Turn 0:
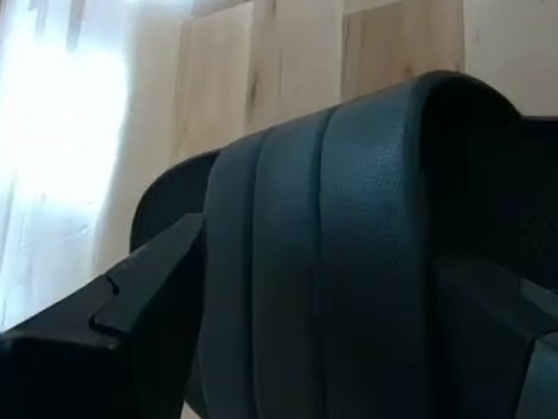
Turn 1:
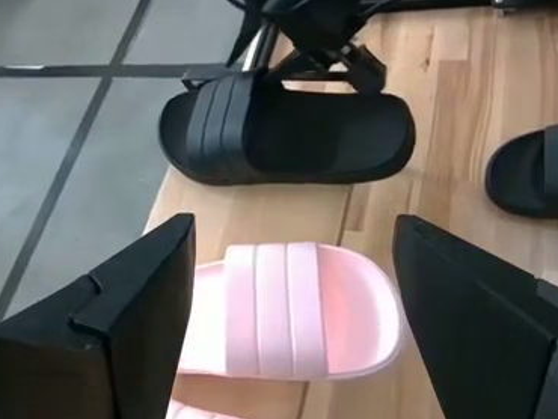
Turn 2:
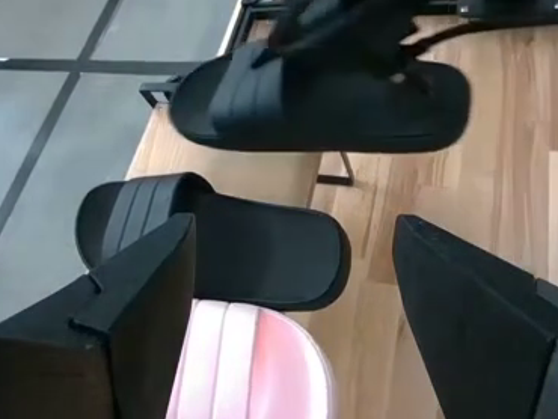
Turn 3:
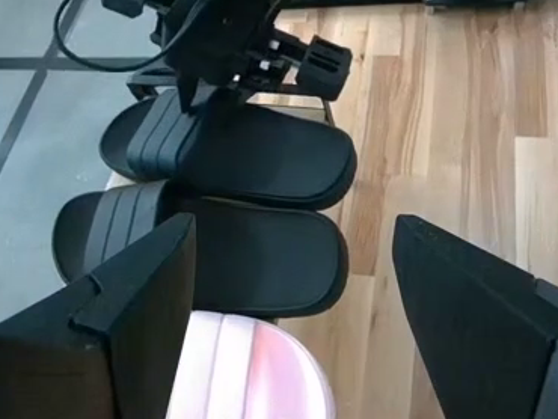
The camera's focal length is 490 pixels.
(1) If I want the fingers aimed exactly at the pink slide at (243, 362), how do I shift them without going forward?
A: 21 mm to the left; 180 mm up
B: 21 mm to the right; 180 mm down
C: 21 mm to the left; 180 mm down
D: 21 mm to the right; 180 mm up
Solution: C
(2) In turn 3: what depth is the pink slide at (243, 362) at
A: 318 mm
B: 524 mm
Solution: A
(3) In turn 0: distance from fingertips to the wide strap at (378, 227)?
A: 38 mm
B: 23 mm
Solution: B
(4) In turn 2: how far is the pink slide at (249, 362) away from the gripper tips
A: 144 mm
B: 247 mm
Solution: B
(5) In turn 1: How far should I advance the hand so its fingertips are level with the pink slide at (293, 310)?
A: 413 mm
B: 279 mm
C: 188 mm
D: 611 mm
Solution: C
